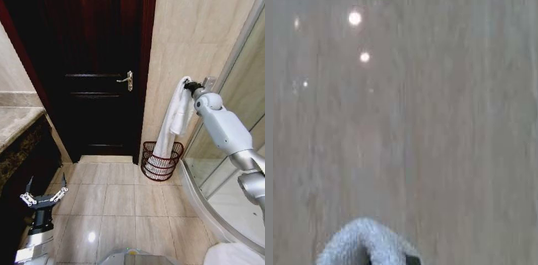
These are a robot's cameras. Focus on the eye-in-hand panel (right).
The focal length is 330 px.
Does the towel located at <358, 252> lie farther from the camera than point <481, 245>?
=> No.
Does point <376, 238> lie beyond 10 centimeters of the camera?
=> Yes.
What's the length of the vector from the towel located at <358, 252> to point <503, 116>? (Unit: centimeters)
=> About 20.9 centimeters.
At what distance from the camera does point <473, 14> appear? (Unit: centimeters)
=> About 34.7 centimeters.
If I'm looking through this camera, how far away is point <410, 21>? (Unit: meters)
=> About 0.343 meters.
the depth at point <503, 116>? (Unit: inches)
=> About 13.4 inches.
